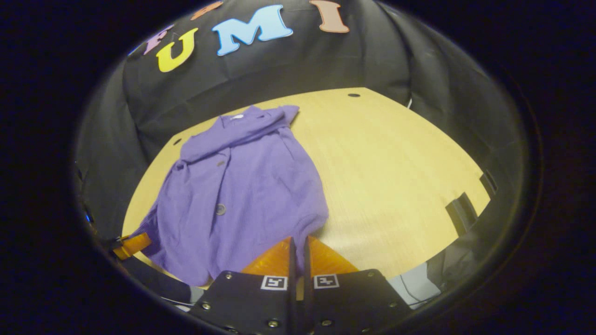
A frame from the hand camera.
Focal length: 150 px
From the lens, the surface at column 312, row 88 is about 619 millimetres away.
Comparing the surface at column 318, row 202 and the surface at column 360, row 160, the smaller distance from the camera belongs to the surface at column 318, row 202.
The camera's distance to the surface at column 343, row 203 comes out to 207 millimetres.
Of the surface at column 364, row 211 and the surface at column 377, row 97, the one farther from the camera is the surface at column 377, row 97.
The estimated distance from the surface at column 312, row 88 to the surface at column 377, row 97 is 313 millimetres.
